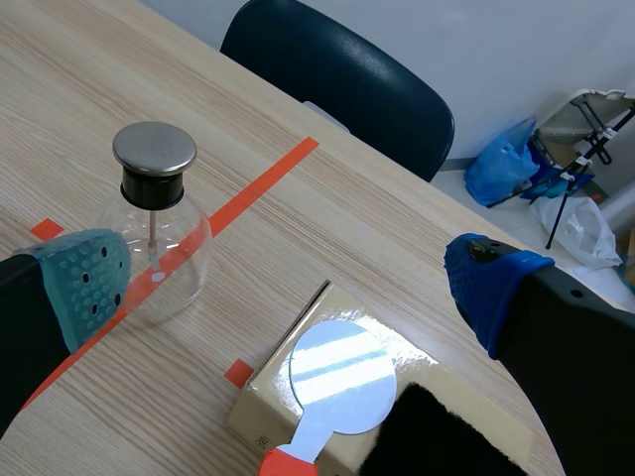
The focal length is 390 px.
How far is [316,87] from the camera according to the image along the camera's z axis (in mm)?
651

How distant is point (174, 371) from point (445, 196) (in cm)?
43.5

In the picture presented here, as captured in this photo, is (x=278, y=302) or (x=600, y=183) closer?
(x=278, y=302)

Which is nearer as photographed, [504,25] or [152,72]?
[152,72]

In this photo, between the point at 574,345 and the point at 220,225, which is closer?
the point at 574,345

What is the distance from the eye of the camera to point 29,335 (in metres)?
0.079

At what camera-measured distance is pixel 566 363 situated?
0.242 ft

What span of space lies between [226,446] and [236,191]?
0.867ft

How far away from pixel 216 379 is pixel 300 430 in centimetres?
12.8

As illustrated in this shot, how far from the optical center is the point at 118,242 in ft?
0.333

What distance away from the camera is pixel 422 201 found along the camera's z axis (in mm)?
549

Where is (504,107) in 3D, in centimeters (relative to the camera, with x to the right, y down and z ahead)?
(78.3, -55.5, 166.7)

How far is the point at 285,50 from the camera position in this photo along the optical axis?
64.5cm

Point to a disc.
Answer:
(339, 377)

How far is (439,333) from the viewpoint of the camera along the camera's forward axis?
1.374 feet

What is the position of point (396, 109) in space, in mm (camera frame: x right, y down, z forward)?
(115, -200, 614)

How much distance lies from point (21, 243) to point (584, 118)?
7.542 ft

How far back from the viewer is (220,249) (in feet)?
1.297
